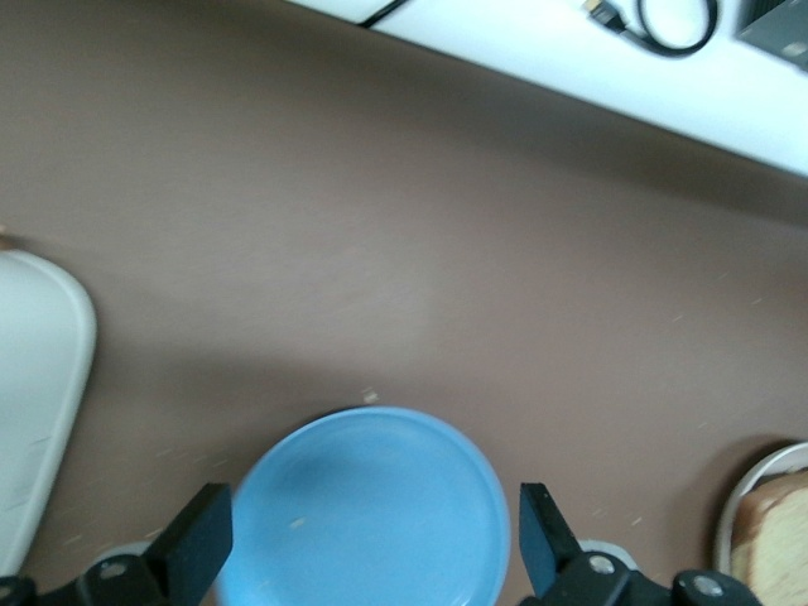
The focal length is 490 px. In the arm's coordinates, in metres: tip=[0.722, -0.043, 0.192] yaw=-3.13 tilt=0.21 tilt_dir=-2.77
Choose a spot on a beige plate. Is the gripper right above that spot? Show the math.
Beige plate: pixel (789, 460)
Spot straight below the gripper: (341, 391)
Gap right in the picture ≈ 0.388 m
Gap up in the picture ≈ -0.082 m
Picture right, in the arm's axes = (cos(yaw), sin(yaw)) = (cos(-3.13), sin(-3.13)) = (-1.000, -0.012)
Picture up, in the arm's axes = (-sin(yaw), cos(yaw)) = (0.012, -1.000)
Move = gap right × picture right + gap up × picture up = 0.388 × (-1.000, -0.012) + (-0.082) × (0.012, -1.000) = (-0.389, 0.077) m
New position = tip + move = (0.722, -0.043) + (-0.389, 0.077) = (0.333, 0.034) m
Distance to move = √((-0.389)² + 0.077²) = 0.397 m
Lined up (within 0.02 m)? 0.397 ≥ 0.02, so no
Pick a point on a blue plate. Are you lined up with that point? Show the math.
Blue plate: pixel (374, 508)
Spot straight below the gripper: (341, 391)
Gap right in the picture ≈ 0.022 m
Gap up in the picture ≈ -0.085 m
Picture right, in the arm's axes = (cos(yaw), sin(yaw)) = (cos(-3.13), sin(-3.13)) = (-1.000, -0.012)
Picture up, in the arm's axes = (-sin(yaw), cos(yaw)) = (0.012, -1.000)
Move = gap right × picture right + gap up × picture up = 0.022 × (-1.000, -0.012) + (-0.085) × (0.012, -1.000) = (-0.023, 0.085) m
New position = tip + move = (0.722, -0.043) + (-0.023, 0.085) = (0.699, 0.042) m
Distance to move = √((-0.023)² + 0.085²) = 0.088 m
Lined up (within 0.02 m)? 0.088 ≥ 0.02, so no
